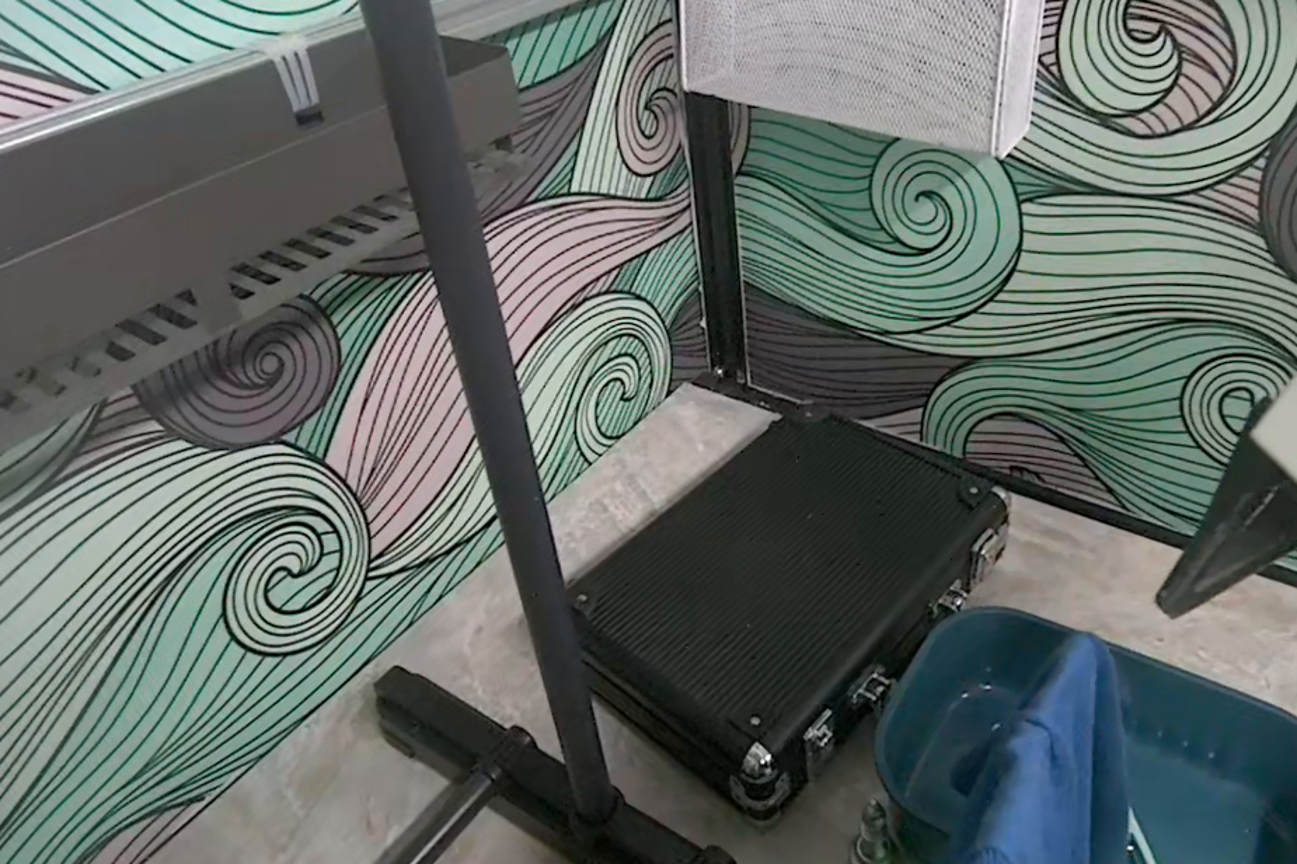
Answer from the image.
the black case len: 289mm
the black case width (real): 204mm
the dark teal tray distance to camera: 578mm
